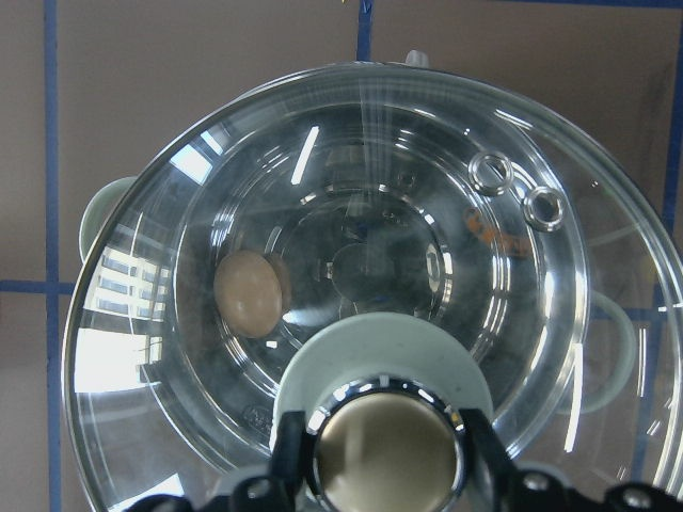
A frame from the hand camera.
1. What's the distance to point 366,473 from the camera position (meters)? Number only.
0.14
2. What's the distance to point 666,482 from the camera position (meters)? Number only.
0.19
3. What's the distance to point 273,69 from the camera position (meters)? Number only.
0.38
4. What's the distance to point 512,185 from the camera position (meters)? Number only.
0.23
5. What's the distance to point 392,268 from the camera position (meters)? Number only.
0.31
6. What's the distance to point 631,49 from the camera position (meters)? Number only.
0.37
